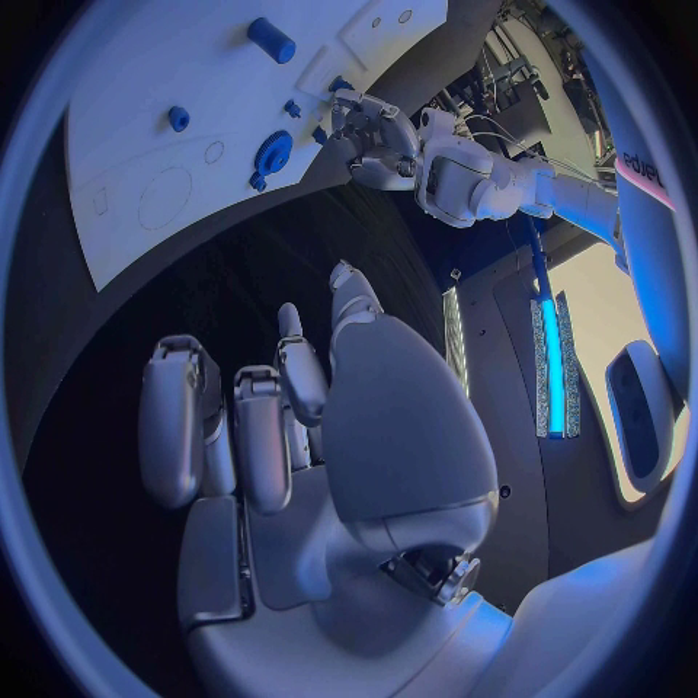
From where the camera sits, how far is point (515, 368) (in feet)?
4.251

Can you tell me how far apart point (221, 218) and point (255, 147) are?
14.3 centimetres

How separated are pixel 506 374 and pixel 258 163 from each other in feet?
6.295

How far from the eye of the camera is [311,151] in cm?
30.5

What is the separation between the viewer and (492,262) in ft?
6.799

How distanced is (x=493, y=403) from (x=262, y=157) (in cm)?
181.0

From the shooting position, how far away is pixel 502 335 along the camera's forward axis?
1.531 metres

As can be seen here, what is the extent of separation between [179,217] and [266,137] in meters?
0.137

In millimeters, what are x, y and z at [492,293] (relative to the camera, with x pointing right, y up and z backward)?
(1724, 517, -1859)

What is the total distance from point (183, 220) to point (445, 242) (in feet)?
8.540

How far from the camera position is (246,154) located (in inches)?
7.33

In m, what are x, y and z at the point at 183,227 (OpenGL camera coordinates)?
(-0.211, 0.128, -0.189)

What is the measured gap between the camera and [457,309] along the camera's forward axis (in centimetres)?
208.8

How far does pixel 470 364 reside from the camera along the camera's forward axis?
162.0cm

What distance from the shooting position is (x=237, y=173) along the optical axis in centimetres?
20.2

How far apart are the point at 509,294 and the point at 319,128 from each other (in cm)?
237.6

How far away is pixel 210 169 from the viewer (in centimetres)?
15.4

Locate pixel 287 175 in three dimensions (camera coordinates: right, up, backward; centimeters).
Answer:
(-11.0, 27.1, -31.7)
